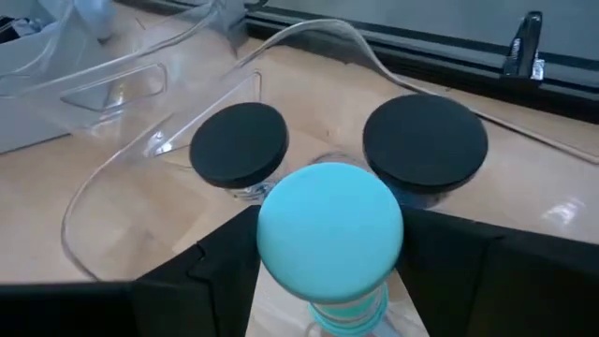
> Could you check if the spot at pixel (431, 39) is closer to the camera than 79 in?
yes
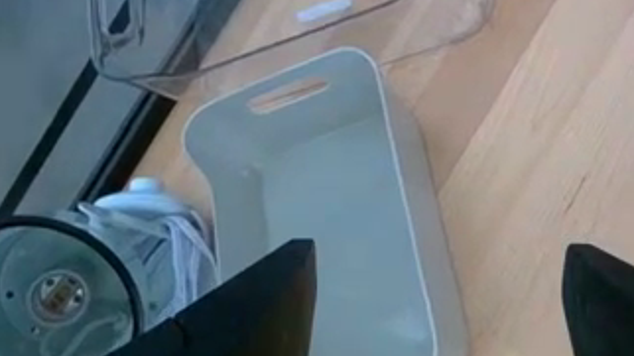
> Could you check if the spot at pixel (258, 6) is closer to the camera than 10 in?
no
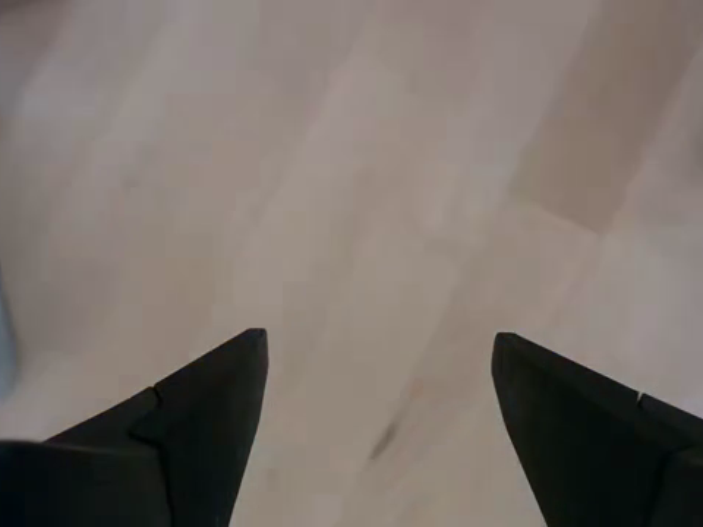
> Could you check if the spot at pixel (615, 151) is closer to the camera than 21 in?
yes
